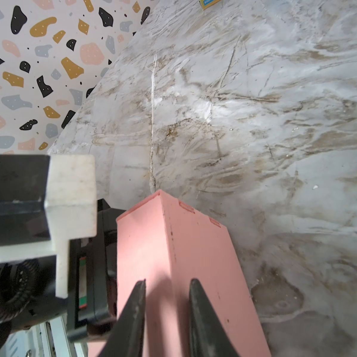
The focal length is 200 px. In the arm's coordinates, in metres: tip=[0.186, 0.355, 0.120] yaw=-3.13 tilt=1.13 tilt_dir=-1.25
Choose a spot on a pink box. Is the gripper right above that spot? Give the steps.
Pink box: at (197, 247)
Spot straight below the gripper: (164, 291)
Error right in the picture ≈ 0.008 m
Error up in the picture ≈ 0.022 m
Picture right, in the arm's axes = (cos(yaw), sin(yaw)) = (cos(-3.13), sin(-3.13)) = (-1.000, -0.012)
Picture up, in the arm's axes = (-sin(yaw), cos(yaw)) = (0.012, -1.000)
Move = error right * picture right + error up * picture up = 0.008 * (-1.000, -0.012) + 0.022 * (0.012, -1.000) = (-0.008, -0.022) m
Goal = tip + move = (0.186, 0.355) + (-0.008, -0.022) = (0.178, 0.333) m
Length of the move = sqrt((-0.008)^2 + (-0.022)^2) = 0.023 m
Lined up (within 0.02 m)? 0.023 >= 0.02, so no
